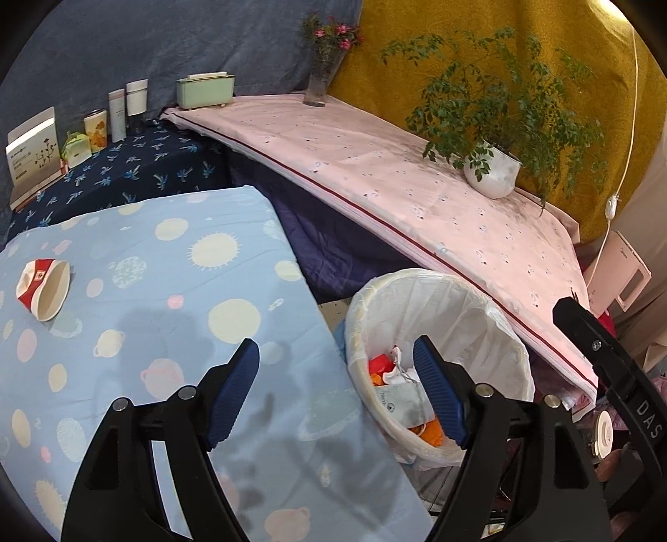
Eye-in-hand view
the blue spotted cloth near (146, 292) camera depth = 23 cm
distance from camera to pixel (517, 406) = 6 cm
pixel (160, 250) observed depth = 28 cm
farther object (pixel (346, 421) | pixel (153, 134)) = Pixel (153, 134)
pixel (340, 388) distance to camera = 22 cm
distant one of pixel (499, 330), pixel (423, 113) = Pixel (423, 113)
